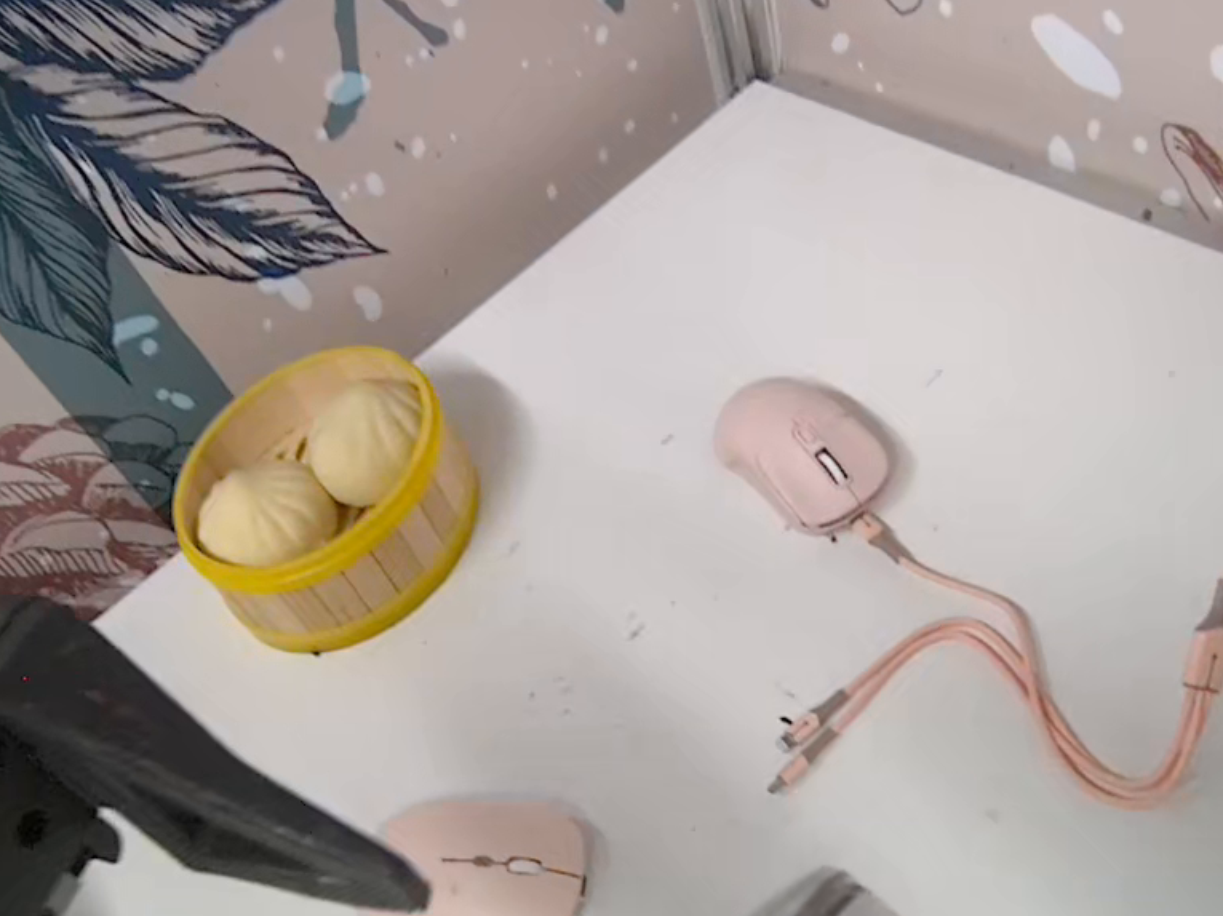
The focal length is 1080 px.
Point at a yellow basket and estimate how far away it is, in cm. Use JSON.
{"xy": [350, 590], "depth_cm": 57.1}
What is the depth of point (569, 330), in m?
0.698
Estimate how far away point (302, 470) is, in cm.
60.6
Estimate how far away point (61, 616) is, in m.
0.189
